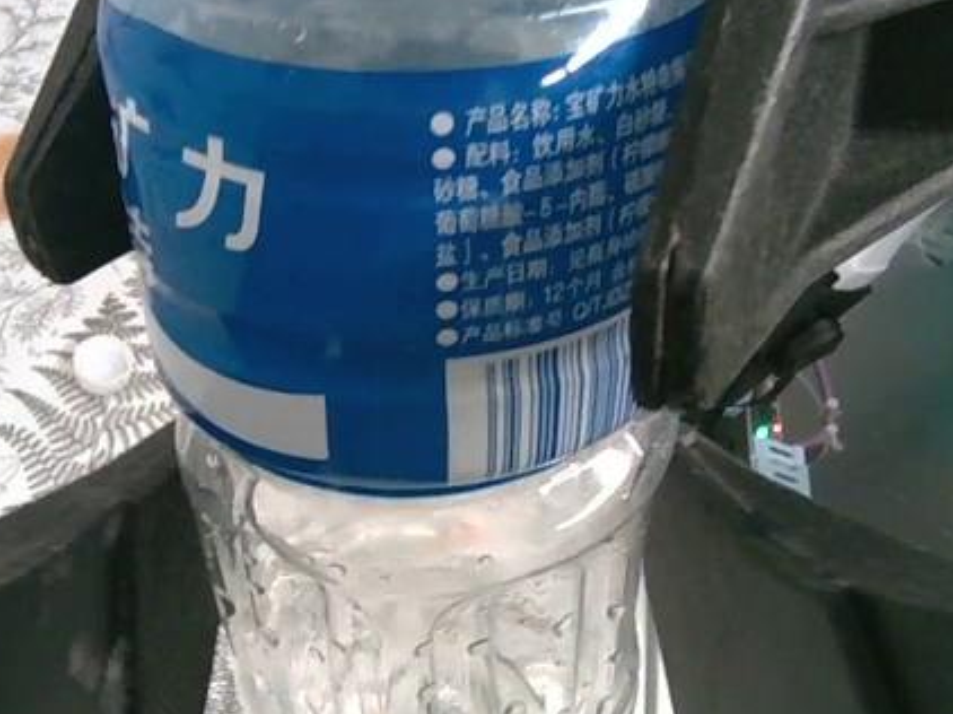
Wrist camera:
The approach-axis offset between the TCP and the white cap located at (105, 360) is 20.6 centimetres.
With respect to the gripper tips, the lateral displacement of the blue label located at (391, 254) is 0.3 centimetres left.
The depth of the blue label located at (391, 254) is 7.0 centimetres.
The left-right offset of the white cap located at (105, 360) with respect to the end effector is 17.9 centimetres left.
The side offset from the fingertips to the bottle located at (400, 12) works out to 0.3 centimetres left.
